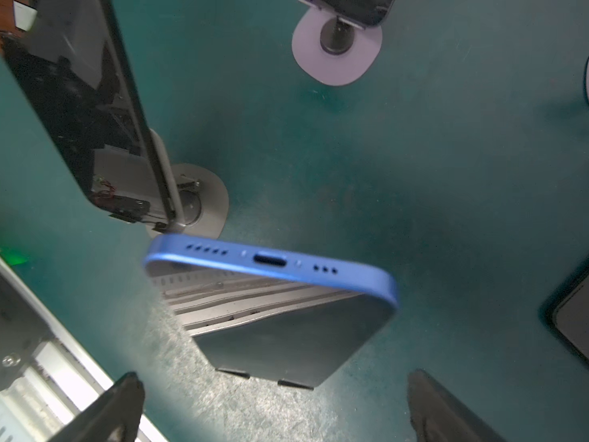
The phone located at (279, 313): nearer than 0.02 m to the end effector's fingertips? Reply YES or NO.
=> NO
